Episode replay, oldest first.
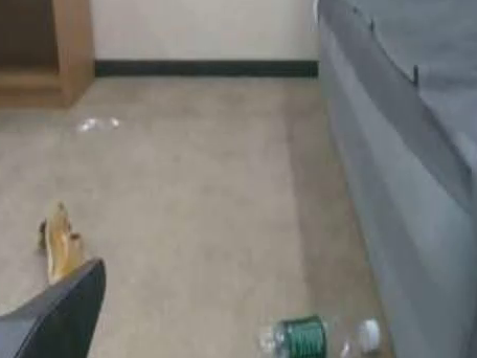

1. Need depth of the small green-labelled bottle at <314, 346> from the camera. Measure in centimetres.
66.2 cm.
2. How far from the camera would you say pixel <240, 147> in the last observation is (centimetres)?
137.1 cm.
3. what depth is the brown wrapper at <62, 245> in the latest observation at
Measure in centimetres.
88.7 cm.
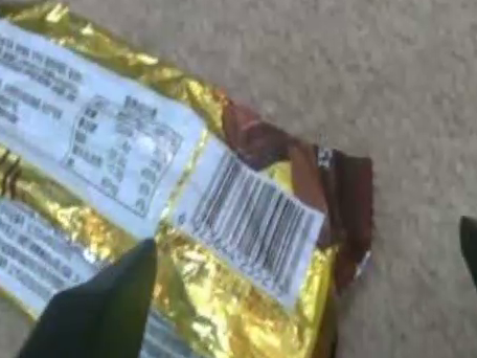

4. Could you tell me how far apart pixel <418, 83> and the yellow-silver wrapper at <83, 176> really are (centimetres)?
10.8 cm.
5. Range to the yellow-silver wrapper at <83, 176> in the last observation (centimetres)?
16.2 cm.
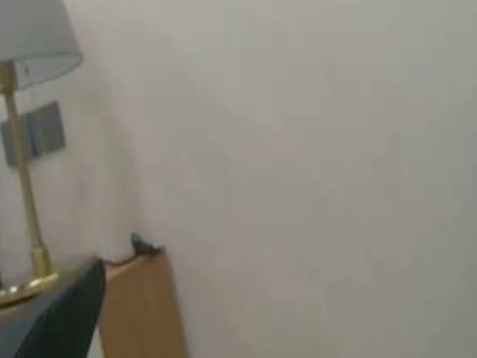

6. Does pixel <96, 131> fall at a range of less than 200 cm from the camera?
Yes.
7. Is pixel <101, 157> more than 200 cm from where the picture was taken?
No.
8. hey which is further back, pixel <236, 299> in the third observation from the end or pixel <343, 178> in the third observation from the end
Pixel <343, 178> in the third observation from the end.
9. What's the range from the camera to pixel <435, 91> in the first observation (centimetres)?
54.5 cm.
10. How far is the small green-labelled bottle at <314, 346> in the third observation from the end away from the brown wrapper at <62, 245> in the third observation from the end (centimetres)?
46.2 cm.
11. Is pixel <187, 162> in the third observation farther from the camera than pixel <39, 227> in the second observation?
Yes.
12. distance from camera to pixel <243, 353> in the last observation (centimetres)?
123.1 cm.
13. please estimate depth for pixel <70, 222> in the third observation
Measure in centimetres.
133.7 cm.
